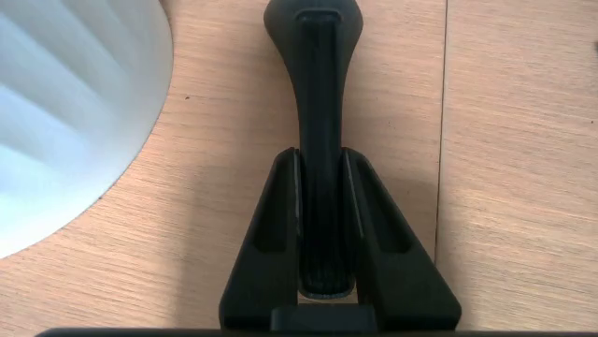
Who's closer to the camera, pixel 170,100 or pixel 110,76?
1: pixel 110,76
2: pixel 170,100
1
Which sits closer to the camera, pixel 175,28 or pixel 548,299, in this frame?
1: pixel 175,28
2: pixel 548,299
2
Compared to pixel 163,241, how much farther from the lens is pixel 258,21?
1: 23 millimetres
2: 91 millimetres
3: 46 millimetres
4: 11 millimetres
1
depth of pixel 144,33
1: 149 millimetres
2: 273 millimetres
1
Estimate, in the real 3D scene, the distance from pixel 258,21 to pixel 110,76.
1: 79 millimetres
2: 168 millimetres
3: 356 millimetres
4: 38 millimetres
1
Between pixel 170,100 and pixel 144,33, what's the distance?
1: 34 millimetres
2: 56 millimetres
1
